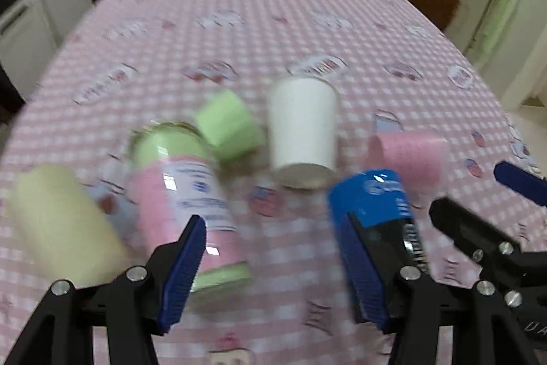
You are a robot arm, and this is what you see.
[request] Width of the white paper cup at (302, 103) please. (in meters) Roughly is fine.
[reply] 0.06 meters
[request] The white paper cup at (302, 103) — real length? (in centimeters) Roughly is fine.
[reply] 10 centimeters
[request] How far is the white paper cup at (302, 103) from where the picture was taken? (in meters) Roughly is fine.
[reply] 0.24 meters
